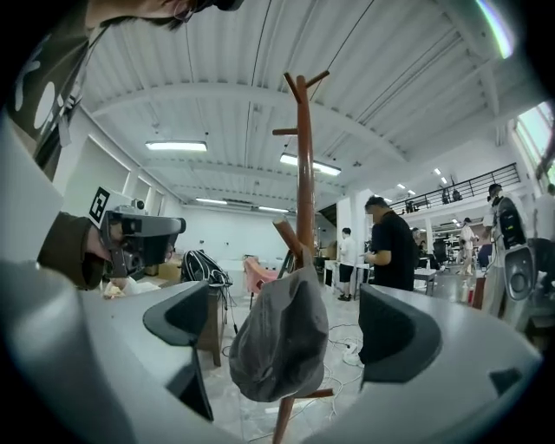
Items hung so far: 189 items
Query: Estimate, in the real 3D scene, the distance from the coat stand at (303, 174) to the surface at (235, 244). (Unit: meters) Reply in plain English.
Result: About 5.37 meters.
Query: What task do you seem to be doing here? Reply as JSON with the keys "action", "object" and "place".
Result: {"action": "hang or take down", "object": "grey fabric item", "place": "wooden stand with pegs"}
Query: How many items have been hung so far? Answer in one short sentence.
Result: So far, 189 items have been hung.
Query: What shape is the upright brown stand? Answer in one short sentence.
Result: It is a tall, thin pole with short pegs branching off it.
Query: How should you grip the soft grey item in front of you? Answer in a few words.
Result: Pinch the fabric gently but firmly.
Query: Give the depth of the surface at (289, 176) relative to the camera. (Unit: meters) Reply in plain English.
Result: Maybe 3.20 meters.
